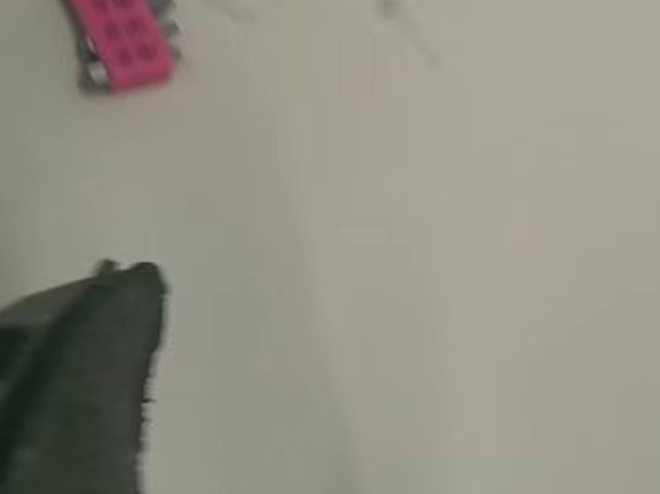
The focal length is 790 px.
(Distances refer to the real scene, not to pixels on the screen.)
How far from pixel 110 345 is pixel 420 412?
11.0 centimetres

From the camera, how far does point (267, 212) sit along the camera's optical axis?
7.52 inches

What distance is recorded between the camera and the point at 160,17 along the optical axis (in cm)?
19.9

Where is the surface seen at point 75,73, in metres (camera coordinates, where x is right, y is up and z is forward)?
(-0.060, 0.042, 0.191)

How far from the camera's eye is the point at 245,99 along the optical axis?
202mm

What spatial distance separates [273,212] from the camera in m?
0.192

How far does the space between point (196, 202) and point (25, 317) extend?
0.371 feet

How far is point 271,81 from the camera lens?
0.674ft

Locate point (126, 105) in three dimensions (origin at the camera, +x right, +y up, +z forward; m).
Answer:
(-0.048, 0.034, 0.192)

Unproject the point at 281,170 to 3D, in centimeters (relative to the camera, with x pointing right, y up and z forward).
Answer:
(-1.2, 2.0, 19.7)

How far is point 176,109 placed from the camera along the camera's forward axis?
0.195m

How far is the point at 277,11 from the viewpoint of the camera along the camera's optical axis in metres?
0.214

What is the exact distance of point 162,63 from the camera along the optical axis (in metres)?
0.191

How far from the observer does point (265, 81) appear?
0.205 metres
